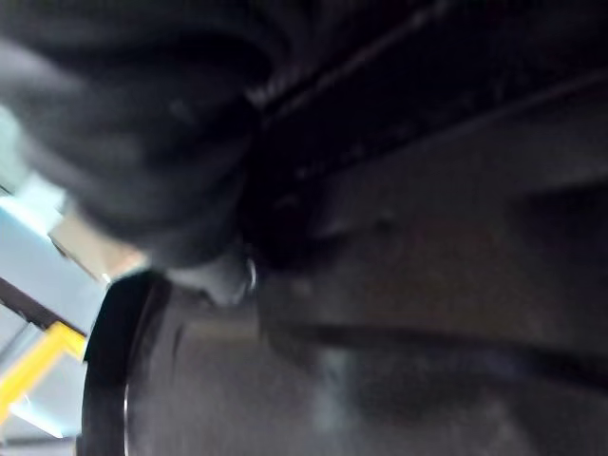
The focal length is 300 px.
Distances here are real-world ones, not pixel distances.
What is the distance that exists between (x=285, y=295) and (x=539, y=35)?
0.092 meters

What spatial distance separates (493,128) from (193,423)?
16.4 centimetres

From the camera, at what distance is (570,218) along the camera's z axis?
2.75 inches

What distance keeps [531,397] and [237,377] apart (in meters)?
0.097

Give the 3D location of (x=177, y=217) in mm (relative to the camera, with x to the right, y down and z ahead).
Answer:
(-31, -7, 83)

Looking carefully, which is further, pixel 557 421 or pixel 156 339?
pixel 156 339

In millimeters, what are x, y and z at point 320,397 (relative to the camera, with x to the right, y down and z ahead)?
(10, 50, 97)

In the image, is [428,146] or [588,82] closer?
[588,82]

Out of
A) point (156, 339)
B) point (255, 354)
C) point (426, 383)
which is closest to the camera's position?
point (426, 383)

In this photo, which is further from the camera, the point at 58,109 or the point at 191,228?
the point at 191,228

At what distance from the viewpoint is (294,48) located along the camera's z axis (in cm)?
6.8

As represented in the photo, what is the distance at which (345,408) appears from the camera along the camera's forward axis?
0.093 meters

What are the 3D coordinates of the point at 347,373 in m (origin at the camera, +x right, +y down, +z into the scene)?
(0.018, 0.041, 0.094)

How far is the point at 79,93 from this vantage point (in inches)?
2.20

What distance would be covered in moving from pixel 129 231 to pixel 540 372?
0.107 meters

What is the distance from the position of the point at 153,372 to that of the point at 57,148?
11.4 cm

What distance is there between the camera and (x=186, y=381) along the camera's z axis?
13.6cm

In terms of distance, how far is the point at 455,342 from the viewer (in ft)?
0.277

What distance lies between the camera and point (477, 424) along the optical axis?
77 mm

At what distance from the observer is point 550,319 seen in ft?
0.220

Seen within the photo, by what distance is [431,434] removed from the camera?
0.264 feet

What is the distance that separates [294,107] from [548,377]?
0.094 meters

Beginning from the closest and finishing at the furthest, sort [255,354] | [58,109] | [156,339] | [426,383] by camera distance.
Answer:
[58,109], [426,383], [255,354], [156,339]
